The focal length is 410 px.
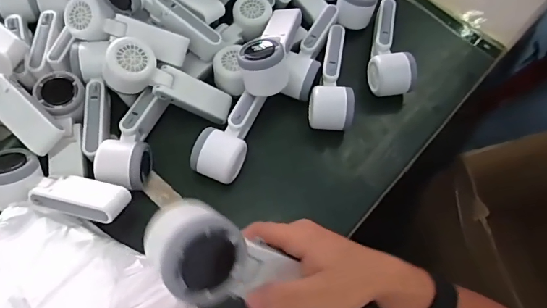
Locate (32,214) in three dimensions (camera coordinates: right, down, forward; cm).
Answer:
(-26.4, 6.6, 44.8)

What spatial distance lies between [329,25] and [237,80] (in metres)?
0.171

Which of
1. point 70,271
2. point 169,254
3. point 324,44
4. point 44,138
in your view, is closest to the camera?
point 169,254

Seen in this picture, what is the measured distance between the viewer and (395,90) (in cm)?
56.7

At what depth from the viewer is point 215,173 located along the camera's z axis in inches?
19.29

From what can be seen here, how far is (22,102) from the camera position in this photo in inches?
18.40

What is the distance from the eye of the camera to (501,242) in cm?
140.0

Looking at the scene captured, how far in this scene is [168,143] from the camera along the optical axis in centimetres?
54.4

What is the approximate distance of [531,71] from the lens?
0.859 meters

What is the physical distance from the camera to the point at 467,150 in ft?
3.294

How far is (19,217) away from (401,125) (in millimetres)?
484

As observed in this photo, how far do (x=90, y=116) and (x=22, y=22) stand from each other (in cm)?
20.3

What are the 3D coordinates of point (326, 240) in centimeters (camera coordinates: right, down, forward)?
(4.4, 7.1, 33.8)

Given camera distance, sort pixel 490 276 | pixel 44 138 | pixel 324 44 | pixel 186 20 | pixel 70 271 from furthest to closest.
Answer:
pixel 490 276 > pixel 324 44 > pixel 186 20 > pixel 44 138 > pixel 70 271

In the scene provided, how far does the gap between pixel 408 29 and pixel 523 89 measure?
0.416 meters

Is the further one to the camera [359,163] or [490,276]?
[490,276]

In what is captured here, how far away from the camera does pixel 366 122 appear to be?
0.574 meters

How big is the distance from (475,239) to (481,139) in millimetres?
360

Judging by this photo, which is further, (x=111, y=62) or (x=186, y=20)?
(x=186, y=20)

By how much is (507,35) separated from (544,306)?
804mm

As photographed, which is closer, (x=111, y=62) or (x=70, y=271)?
(x=70, y=271)

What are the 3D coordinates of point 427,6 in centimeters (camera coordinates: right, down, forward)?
(26.2, -25.0, 68.5)

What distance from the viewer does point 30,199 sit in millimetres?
449
